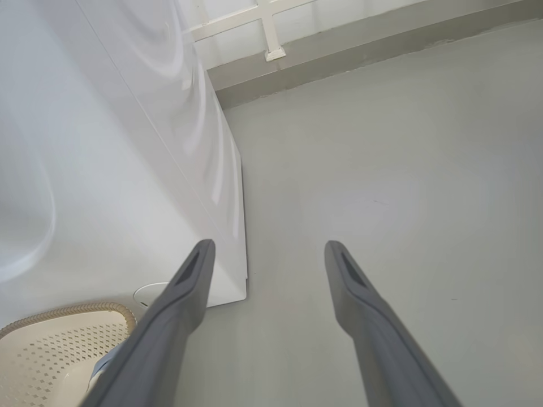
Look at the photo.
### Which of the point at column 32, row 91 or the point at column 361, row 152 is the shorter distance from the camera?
The point at column 32, row 91

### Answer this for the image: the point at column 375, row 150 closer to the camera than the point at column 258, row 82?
Yes

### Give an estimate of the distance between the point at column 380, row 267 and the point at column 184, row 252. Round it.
13 inches

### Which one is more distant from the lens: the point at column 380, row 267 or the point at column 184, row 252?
The point at column 380, row 267

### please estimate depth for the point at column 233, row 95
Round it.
42 inches

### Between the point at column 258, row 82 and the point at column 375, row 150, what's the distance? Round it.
22 inches

